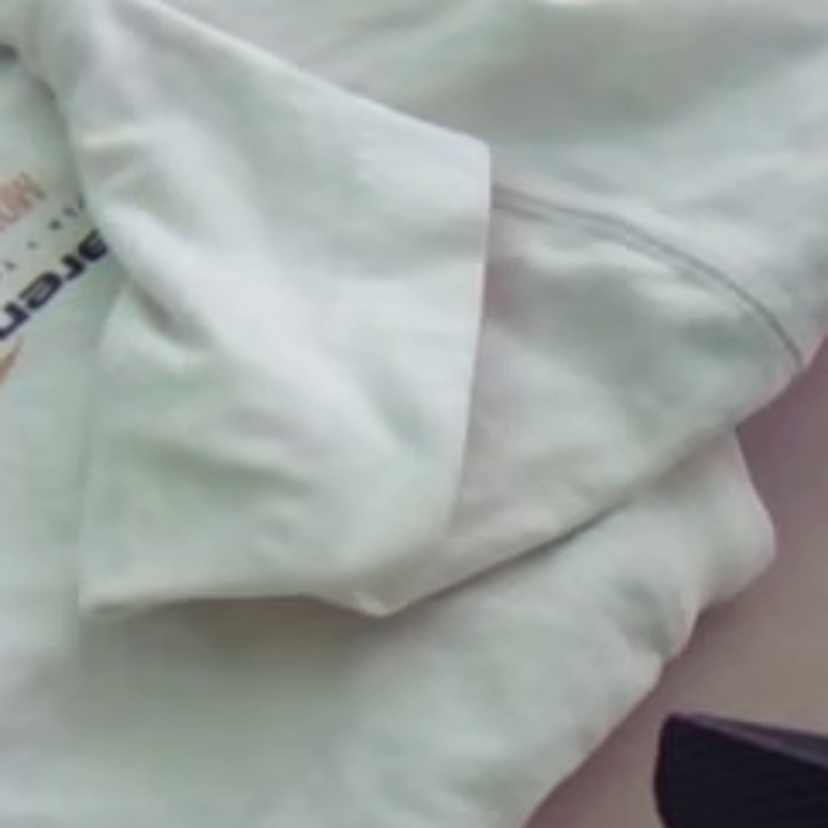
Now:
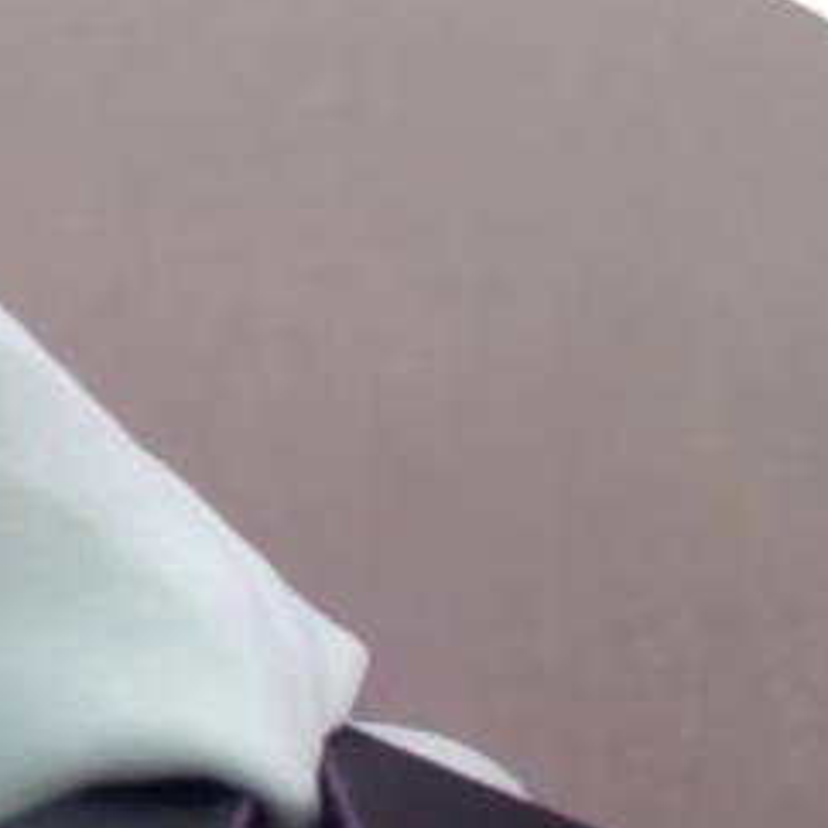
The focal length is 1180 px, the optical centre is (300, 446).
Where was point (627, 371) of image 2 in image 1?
out of view
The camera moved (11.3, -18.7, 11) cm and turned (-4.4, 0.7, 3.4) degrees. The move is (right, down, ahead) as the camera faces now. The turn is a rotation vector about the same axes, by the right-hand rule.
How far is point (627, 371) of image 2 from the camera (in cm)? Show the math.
Match in image 1: out of view, so can't triangulate
Depth by eye ≈ 20.7 cm
